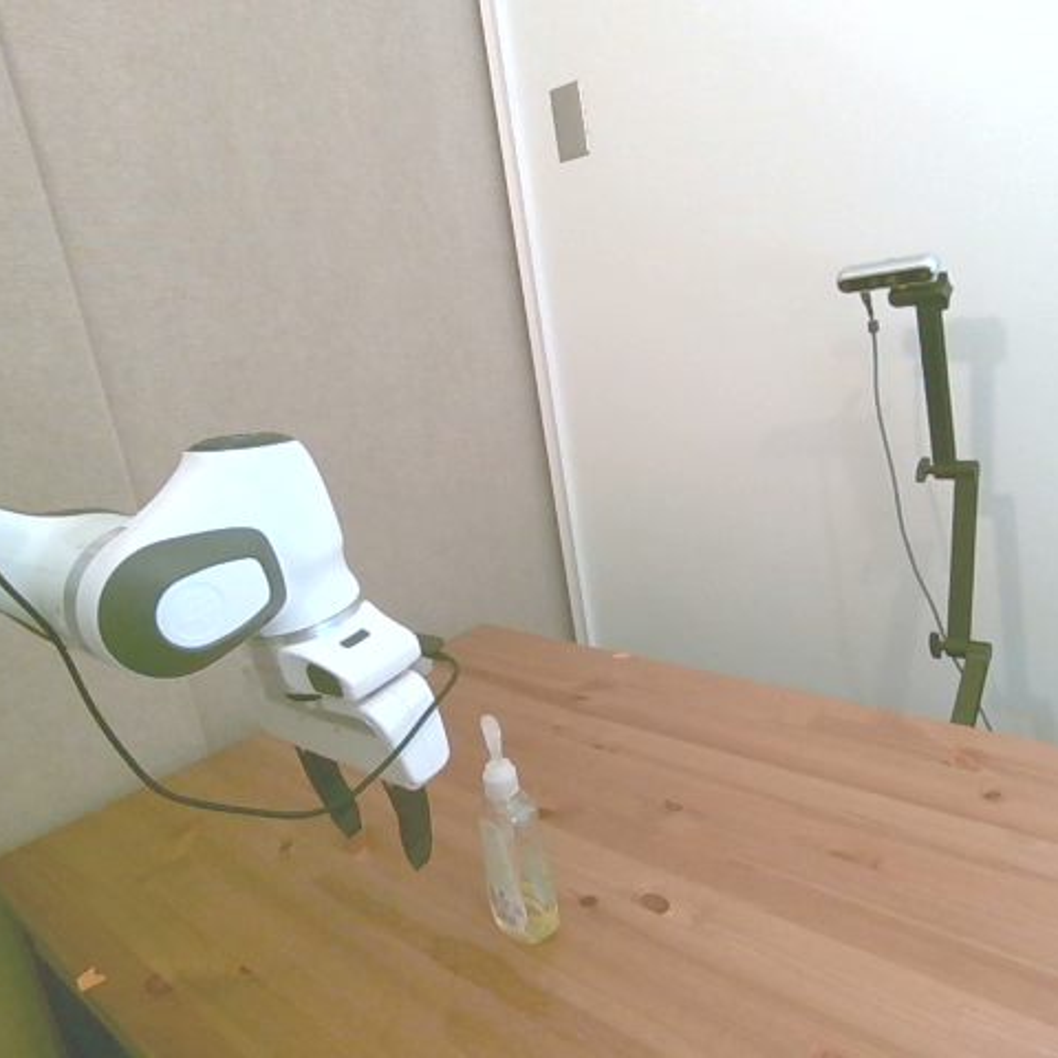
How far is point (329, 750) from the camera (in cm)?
66.3
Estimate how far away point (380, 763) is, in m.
0.623
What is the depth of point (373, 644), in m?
0.602
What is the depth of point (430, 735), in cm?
61.1
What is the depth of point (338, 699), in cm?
60.2
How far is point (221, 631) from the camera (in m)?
0.531
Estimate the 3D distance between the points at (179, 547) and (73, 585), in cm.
7.2
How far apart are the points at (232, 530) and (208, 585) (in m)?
0.039
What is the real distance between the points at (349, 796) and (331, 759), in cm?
4.0
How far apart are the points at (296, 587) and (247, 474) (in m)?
0.082
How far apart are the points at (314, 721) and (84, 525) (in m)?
0.210
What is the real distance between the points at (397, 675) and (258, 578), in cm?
11.5
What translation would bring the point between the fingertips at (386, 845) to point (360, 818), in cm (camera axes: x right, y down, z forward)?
-2.9, -1.3, 2.7
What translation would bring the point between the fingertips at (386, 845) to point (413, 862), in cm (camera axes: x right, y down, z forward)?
3.1, -0.1, -4.0
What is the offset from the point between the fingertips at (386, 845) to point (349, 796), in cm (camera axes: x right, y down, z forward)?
-3.5, -3.4, 1.6
